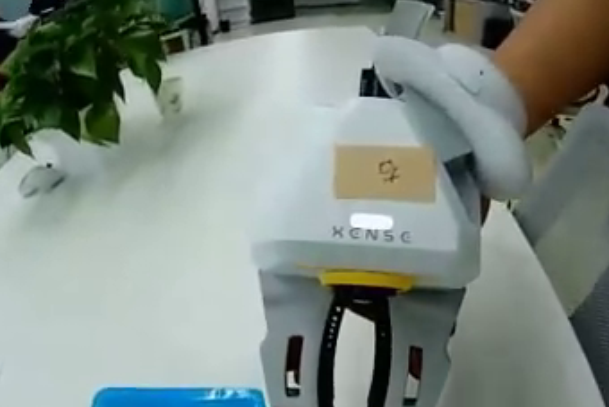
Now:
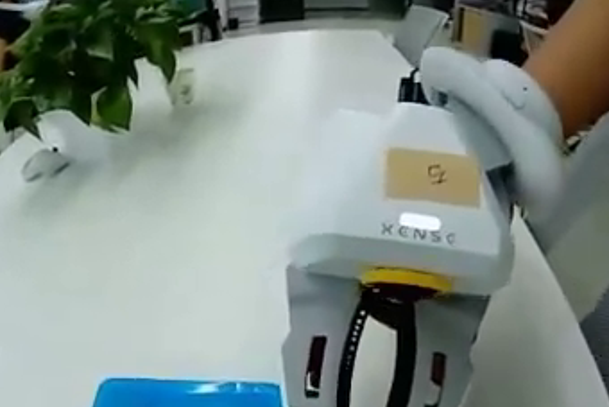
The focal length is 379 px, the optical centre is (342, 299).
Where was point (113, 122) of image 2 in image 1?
[102, 137]
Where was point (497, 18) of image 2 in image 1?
[488, 7]
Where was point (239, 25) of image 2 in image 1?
[230, 27]
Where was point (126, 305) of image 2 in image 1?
[121, 317]
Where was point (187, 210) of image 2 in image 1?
[177, 220]
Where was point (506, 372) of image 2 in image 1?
[492, 367]
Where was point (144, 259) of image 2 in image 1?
[137, 270]
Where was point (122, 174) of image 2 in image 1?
[115, 186]
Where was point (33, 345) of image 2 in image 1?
[35, 359]
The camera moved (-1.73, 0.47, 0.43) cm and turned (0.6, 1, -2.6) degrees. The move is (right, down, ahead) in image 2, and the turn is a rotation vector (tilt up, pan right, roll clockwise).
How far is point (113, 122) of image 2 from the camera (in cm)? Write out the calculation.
Same point in image 1: (102, 137)
Lens distortion: too large to triangulate
Estimated depth ≈ 43.5 cm
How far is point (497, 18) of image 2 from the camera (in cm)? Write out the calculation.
Same point in image 1: (488, 7)
Lens distortion: too large to triangulate
Estimated depth ≈ 354.3 cm
